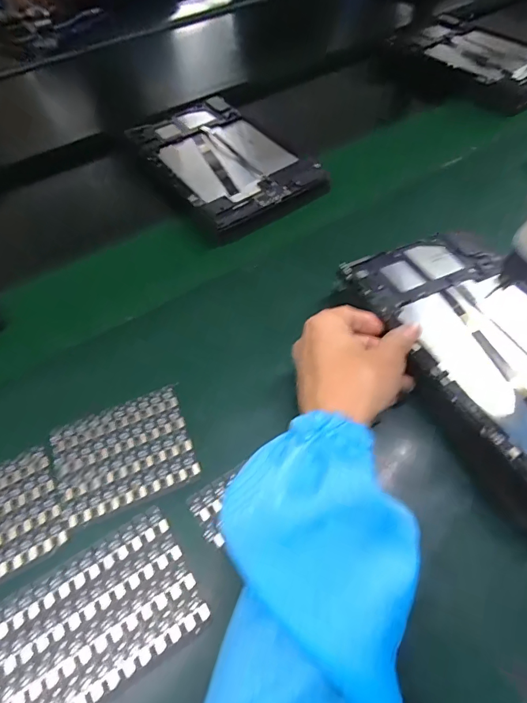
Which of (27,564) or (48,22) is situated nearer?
(27,564)

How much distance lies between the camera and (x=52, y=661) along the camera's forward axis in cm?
24.4

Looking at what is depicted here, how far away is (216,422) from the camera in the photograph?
320mm

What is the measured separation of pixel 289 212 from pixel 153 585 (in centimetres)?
37.6

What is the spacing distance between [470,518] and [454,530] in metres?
0.014

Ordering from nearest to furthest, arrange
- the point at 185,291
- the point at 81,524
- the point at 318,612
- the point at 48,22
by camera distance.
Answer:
the point at 318,612
the point at 81,524
the point at 185,291
the point at 48,22

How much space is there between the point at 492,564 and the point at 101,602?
0.839 feet

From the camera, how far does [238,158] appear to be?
1.571 feet

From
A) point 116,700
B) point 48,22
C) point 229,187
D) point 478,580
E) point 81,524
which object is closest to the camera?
point 116,700

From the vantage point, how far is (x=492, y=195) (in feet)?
1.653

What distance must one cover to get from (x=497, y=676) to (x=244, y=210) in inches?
16.71

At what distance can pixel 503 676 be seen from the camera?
232 millimetres

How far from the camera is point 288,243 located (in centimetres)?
44.1

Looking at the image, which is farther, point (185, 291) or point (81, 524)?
point (185, 291)

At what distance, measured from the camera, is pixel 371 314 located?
0.320 meters

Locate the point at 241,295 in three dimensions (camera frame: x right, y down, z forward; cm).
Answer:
(-2.1, -5.5, 39.2)

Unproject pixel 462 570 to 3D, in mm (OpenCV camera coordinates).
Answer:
(130, 143, 263)

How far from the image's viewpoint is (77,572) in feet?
0.880

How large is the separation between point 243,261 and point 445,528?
29.6cm

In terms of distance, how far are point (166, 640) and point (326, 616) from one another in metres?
0.126

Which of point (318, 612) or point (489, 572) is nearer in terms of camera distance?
point (318, 612)

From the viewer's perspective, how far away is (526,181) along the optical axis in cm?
47.6

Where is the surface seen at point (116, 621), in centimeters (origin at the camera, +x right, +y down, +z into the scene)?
(-9.3, 17.0, 25.4)
